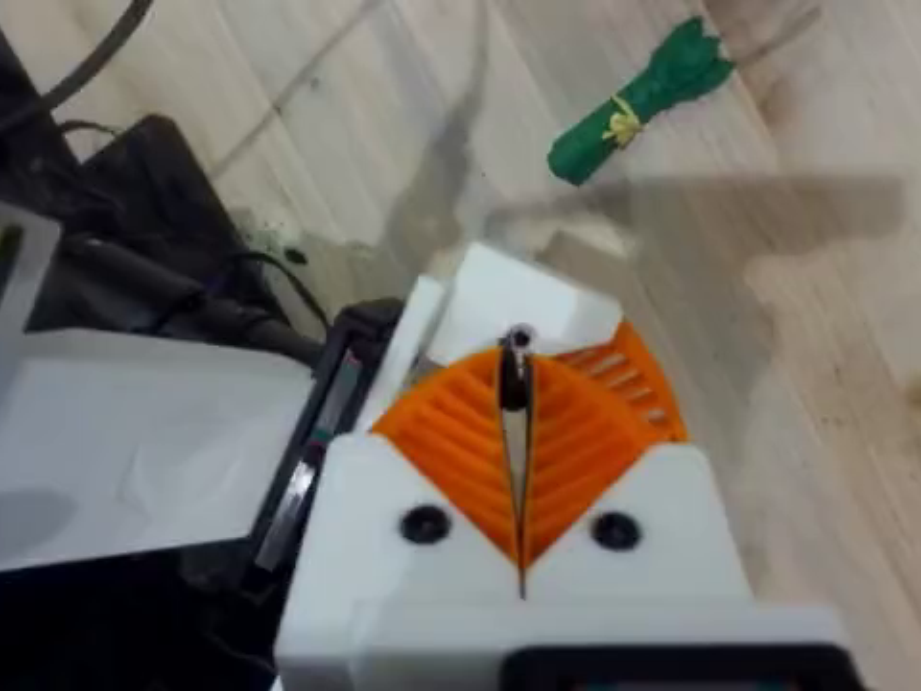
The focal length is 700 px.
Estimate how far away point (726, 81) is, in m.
0.354
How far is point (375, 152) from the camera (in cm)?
39.5
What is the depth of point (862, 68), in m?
0.342
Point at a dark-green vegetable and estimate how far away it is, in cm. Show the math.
Location: (637, 100)
Opposite edges: (553, 171), (719, 38)
Size in the image = √((719 - 553)² + (171 - 38)²) = 213 px
Actual size ≈ 9.9 cm
Depth = focal length · actual size / size in the image = 700 · 9.9 / 213 = 32.5 cm
